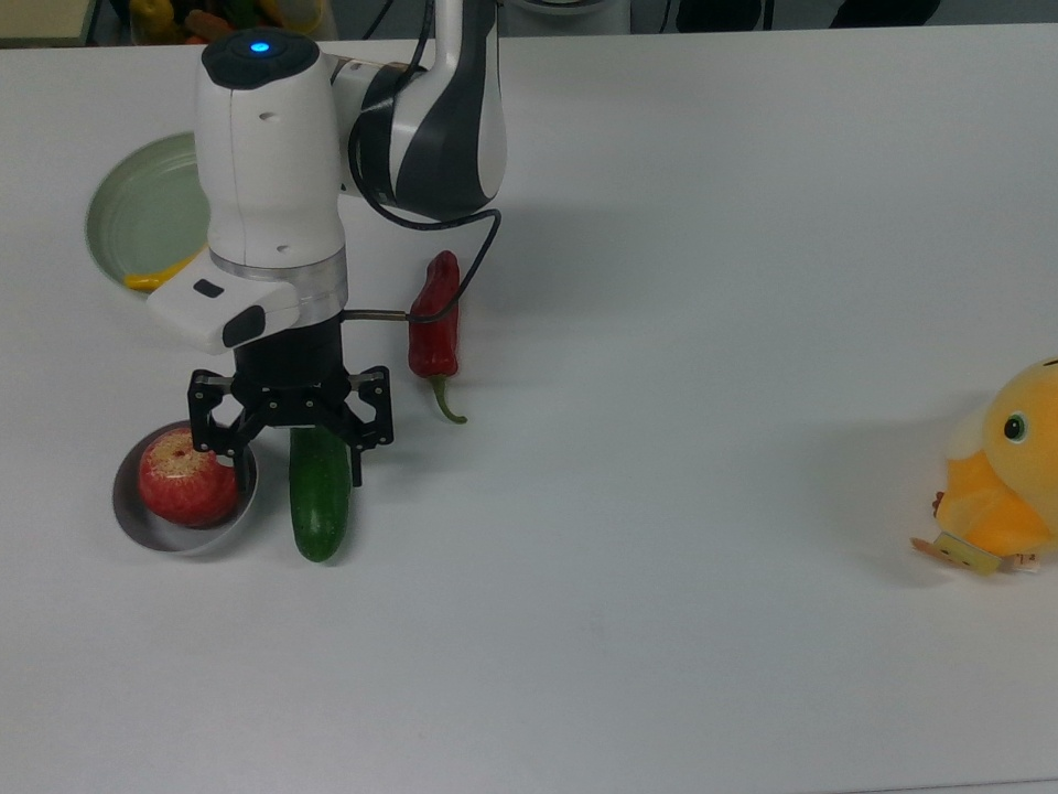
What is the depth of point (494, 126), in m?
0.68
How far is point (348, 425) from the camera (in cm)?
76.4
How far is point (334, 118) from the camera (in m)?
0.62
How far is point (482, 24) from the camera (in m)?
0.67
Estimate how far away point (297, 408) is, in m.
0.74
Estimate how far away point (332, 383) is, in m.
0.74
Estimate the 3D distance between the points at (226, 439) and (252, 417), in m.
0.04
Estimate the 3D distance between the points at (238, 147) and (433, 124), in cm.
12.8
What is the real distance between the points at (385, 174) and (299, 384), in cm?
16.1
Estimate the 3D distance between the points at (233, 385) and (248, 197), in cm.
17.4
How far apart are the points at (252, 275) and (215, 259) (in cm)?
3.2
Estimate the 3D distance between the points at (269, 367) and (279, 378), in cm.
1.1
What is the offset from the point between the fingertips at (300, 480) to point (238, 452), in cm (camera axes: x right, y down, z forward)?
-3.5, -2.5, -3.8
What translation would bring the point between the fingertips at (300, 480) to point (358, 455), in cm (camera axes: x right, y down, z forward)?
5.2, -2.1, -1.5
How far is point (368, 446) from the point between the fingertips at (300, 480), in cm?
6.7
